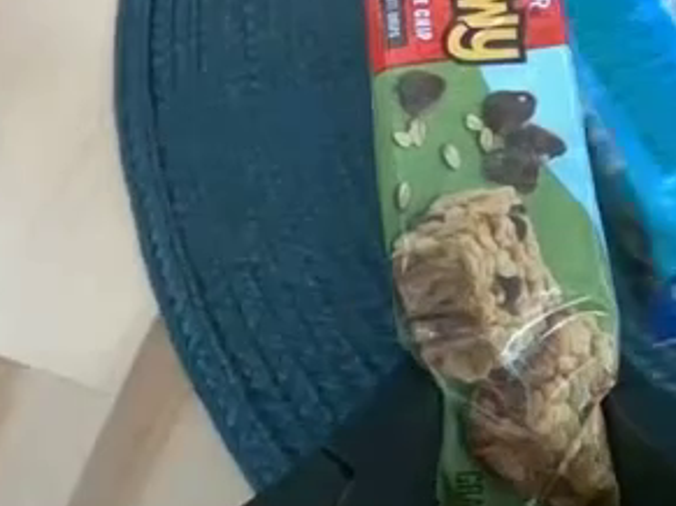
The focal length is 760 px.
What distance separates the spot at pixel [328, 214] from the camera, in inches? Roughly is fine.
6

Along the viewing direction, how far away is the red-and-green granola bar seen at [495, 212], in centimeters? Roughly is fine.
10

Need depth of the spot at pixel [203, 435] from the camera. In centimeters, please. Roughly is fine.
14

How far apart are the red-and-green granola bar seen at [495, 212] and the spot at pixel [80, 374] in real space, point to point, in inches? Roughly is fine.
4

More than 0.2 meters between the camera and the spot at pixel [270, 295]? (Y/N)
N.

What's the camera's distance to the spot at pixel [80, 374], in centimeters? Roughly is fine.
15

